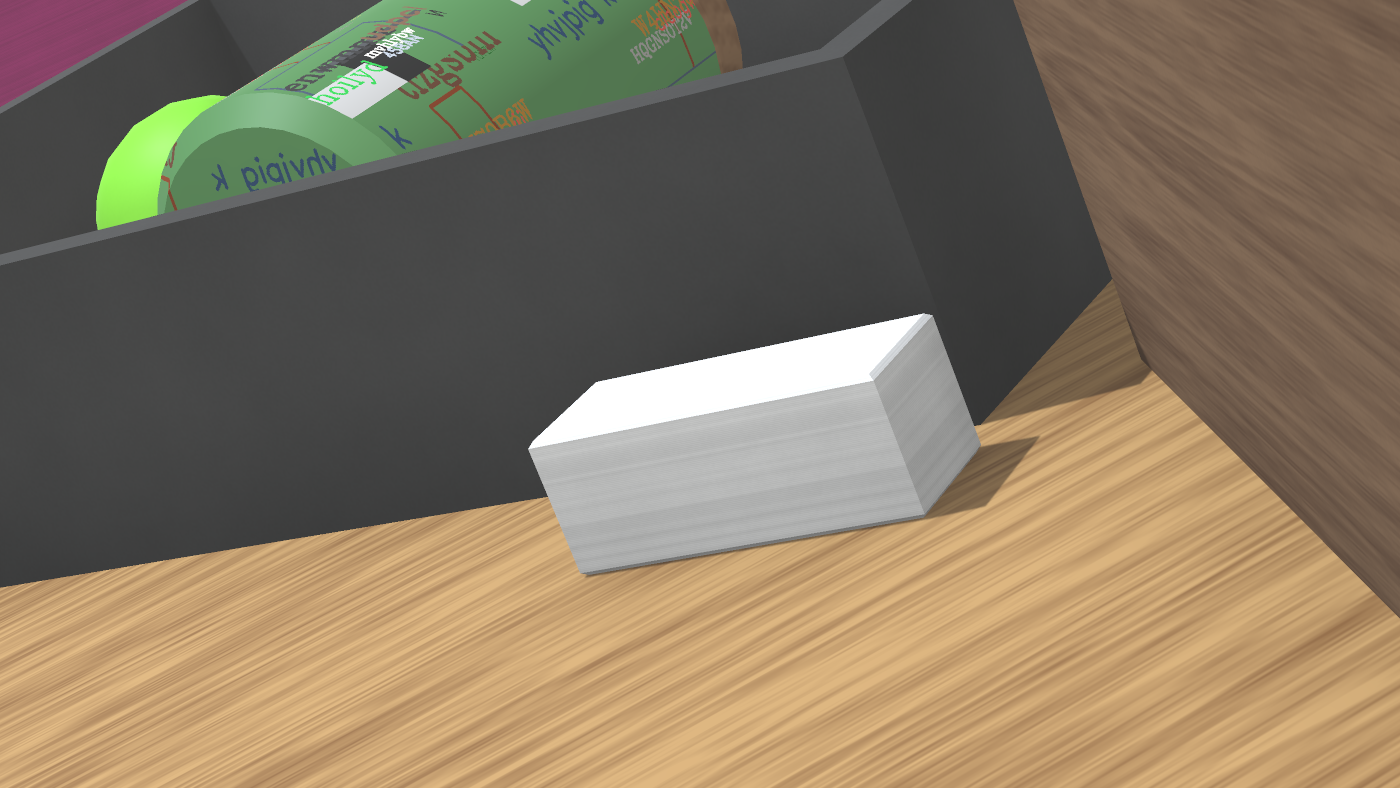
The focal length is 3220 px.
Input: The block located at x=758, y=447 is how far from the camera? Report lengths in millimetres. Just the number.
Output: 576
Input: Seen from the camera, which is farther off, the surface at x=714, y=240 or the surface at x=1336, y=546?
Output: surface at x=714, y=240
Input: What depth would a depth sensor at the camera report for the surface at x=149, y=405? Report lengths in millimetres. Just the number.
Output: 704
